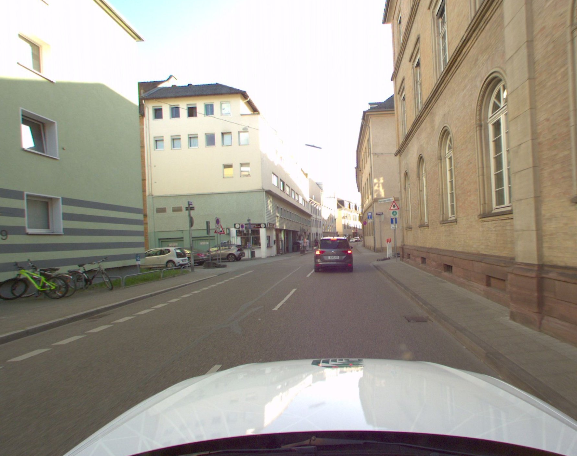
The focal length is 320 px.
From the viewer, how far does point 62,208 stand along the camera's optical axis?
13.0 metres

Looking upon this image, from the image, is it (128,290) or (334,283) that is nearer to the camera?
(334,283)

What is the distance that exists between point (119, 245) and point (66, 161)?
4129 millimetres

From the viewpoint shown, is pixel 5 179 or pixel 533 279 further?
pixel 5 179

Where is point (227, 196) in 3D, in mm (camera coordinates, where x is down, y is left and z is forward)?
(-2926, 5525, 31262)

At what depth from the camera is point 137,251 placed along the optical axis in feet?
55.9

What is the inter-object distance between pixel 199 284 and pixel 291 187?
3407 cm

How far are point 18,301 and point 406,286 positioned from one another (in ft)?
37.9

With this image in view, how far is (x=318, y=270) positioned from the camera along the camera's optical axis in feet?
46.3

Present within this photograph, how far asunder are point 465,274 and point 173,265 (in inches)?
635

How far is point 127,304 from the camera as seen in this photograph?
980cm

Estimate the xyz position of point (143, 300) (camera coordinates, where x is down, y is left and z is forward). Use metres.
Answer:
(2.22, 4.32, 10.34)

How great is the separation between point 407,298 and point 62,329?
7720 millimetres

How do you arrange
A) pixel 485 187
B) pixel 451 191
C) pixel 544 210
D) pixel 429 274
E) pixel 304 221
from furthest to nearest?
pixel 304 221, pixel 429 274, pixel 451 191, pixel 485 187, pixel 544 210

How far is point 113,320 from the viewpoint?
759cm

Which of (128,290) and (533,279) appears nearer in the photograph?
(533,279)

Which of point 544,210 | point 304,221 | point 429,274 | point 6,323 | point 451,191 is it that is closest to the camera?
point 544,210

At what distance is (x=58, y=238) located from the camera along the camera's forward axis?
1281 centimetres

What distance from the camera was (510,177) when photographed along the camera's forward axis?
183 inches

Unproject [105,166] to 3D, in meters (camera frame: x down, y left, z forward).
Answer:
(-2.63, 7.85, 15.32)

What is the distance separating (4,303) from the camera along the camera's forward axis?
10.2 metres

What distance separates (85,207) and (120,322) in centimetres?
852

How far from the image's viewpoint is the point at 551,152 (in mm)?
3832
